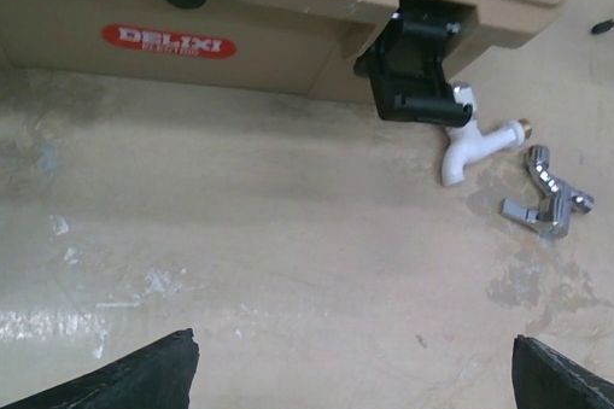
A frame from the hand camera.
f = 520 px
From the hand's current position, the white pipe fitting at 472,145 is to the right.
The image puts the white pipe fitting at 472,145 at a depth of 0.460 metres.
